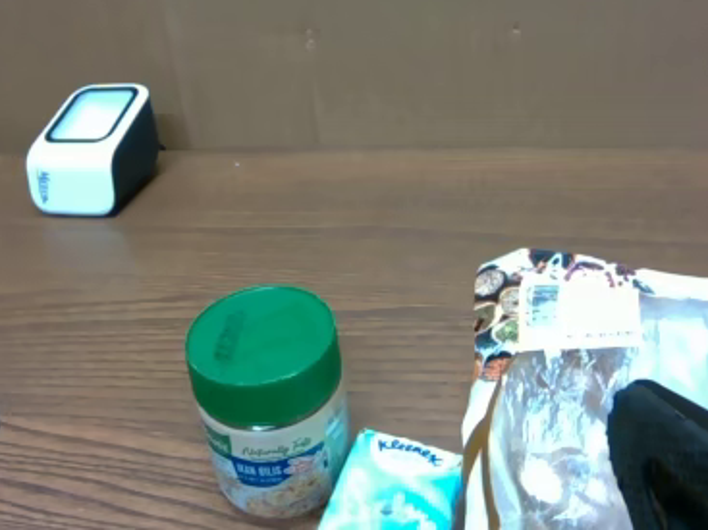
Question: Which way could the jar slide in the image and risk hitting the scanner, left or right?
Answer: left

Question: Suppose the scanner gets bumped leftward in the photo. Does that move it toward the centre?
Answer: no

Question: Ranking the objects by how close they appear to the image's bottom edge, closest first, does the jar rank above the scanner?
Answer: yes

